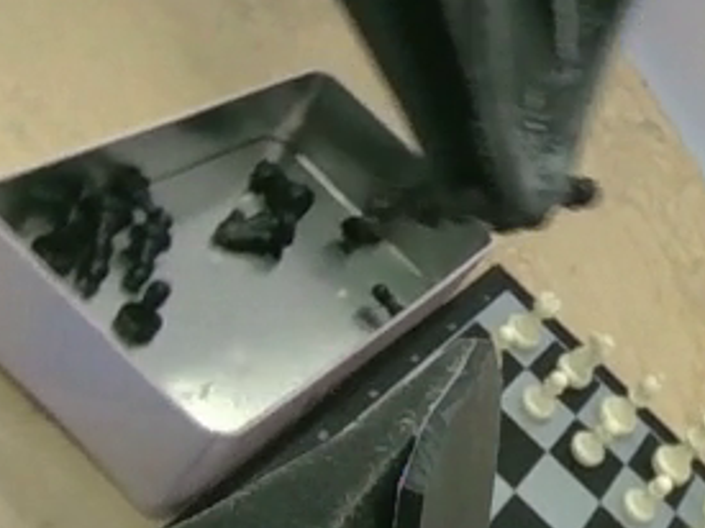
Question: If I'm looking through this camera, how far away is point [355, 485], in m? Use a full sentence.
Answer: From the viewpoint of this photo, point [355, 485] is 0.097 m away.

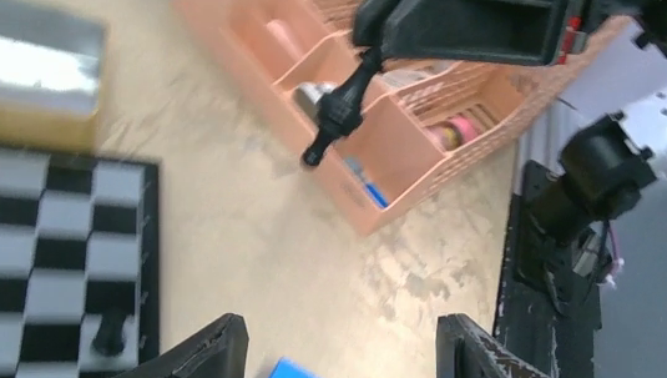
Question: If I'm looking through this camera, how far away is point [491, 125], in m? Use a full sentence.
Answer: From the viewpoint of this photo, point [491, 125] is 0.694 m away.

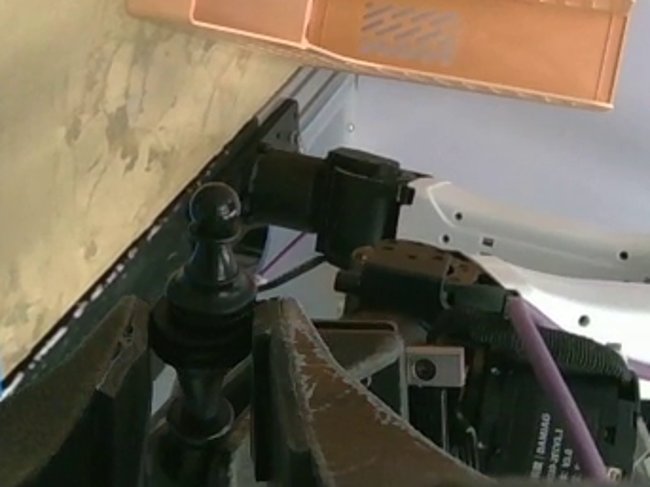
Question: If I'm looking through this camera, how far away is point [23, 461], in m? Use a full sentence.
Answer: From the viewpoint of this photo, point [23, 461] is 0.072 m away.

